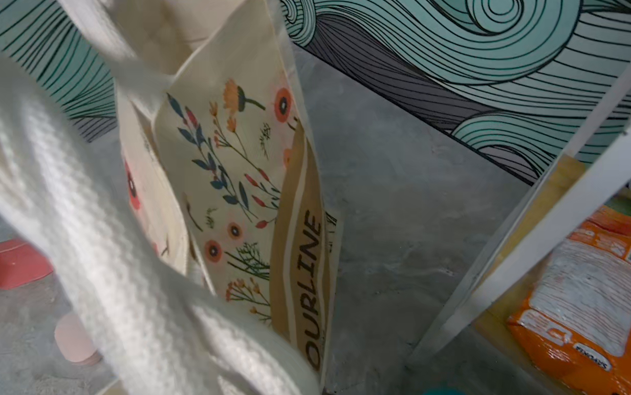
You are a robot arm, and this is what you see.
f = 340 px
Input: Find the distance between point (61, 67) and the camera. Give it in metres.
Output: 0.512
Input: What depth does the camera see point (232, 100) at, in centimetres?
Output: 20.2
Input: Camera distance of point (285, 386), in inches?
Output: 3.0
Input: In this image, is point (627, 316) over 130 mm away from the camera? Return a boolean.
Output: True
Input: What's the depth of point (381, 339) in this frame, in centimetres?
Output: 39.4
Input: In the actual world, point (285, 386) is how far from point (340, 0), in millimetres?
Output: 652
